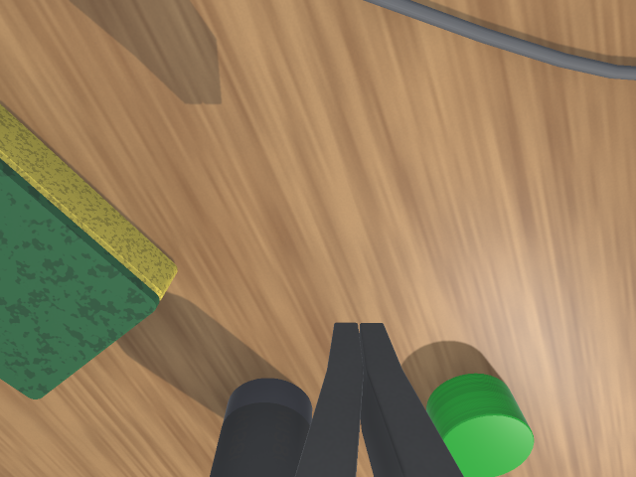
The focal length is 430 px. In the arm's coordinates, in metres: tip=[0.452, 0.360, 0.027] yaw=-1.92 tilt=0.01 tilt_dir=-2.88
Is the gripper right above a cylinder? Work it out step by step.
Cylinder: at (480, 424)
Spot straight below the gripper: (343, 237)
Gap right in the picture ~ 0.060 m
Gap up in the picture ~ -0.076 m
Picture right, in the arm's axes = (cos(yaw), sin(yaw)) = (cos(-1.92), sin(-1.92)) = (-0.342, -0.940)
Picture up, in the arm's axes = (-sin(yaw), cos(yaw)) = (0.940, -0.342)
Move = gap right * picture right + gap up * picture up = 0.060 * (-0.342, -0.940) + (-0.076) * (0.940, -0.342) = (-0.092, -0.030) m
Goal = tip + move = (0.452, 0.360) + (-0.092, -0.030) = (0.360, 0.330) m
Distance to move = sqrt((-0.092)**2 + (-0.030)**2) = 0.097 m
Lined up (within 0.02 m)? 0.097 >= 0.02, so no
